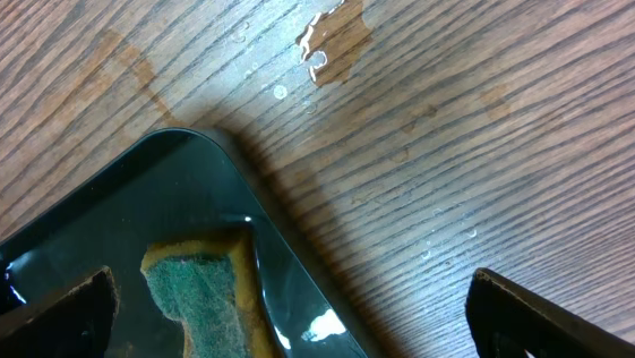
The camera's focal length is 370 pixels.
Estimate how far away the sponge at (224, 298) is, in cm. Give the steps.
Actual size ≈ 5.0 cm
Edges: (164, 315), (260, 289)
Size in the image = √((260 - 164)² + (315 - 289)²) = 99 px
Distance from the camera = focal length × actual size / size in the image = 370 × 5.0 / 99 = 18.7 cm
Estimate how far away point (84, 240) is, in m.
0.208
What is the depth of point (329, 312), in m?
0.199
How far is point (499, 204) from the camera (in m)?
0.179
